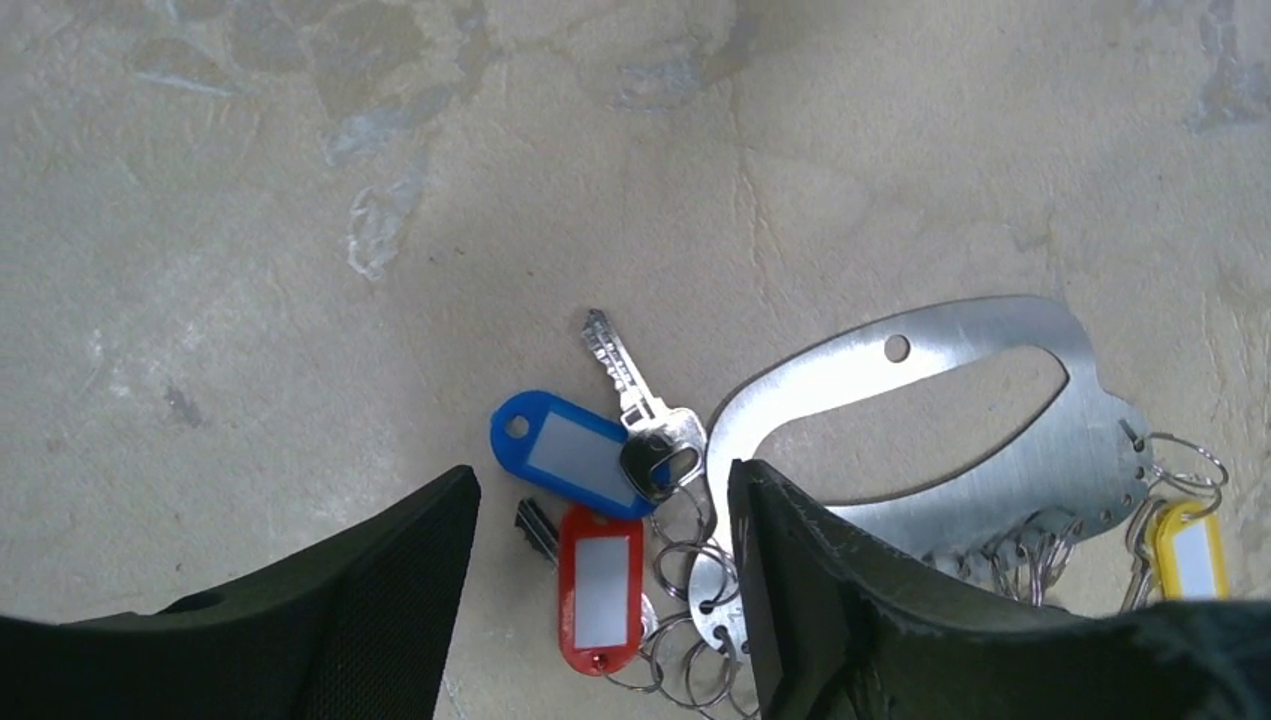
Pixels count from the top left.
[request] So the gripper opens to 1 centimetre. Is the red tag located at (601,540) too wide for it? Format: JSON
[reply] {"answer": true}
[request] To bring the yellow tag located at (1189,561) over to the blue-tagged key, does the robot need to move it down or up in the image? Format: JSON
[reply] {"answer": "up"}
[request] The red tag located at (601,540) needs to end up where the yellow tag located at (1189,561) is; how far left/right, up/down and forward/back should it go by the camera's axes? Answer in cm. Count left and up and forward as positive. Format: JSON
[reply] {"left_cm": -18.5, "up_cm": -1.6, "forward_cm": 3.3}
[request] In the frame, is the blue-tagged key to the right or to the left of the yellow tag located at (1189,561)? Format: JSON
[reply] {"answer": "left"}
